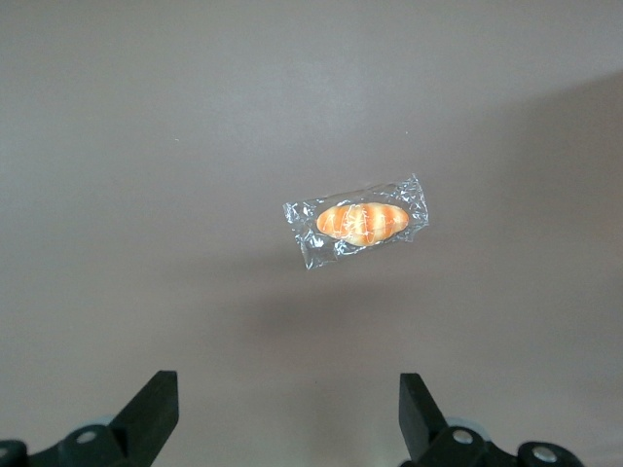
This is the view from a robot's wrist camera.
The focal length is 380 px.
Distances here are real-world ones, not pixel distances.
### Measure how far point column 475, row 179 and point column 554, row 39 are from each other. Reply in plain English.
Point column 554, row 39 lies at a distance from point column 475, row 179 of about 22 centimetres.

### Please tell me the depth of point column 183, row 269 as seen from the camera. Reply in plain English.
As far as I can tell, point column 183, row 269 is 59 centimetres from the camera.

### Estimate how far from the lens point column 554, row 39 is. Reply in plain English.
The distance between the lens and point column 554, row 39 is 53 centimetres.

### Point column 255, row 152 is less than 100 centimetres from camera, true?
yes

### Distance between point column 183, row 269 and point column 545, row 187 please
Reply in plain English.
The distance from point column 183, row 269 to point column 545, row 187 is 57 centimetres.

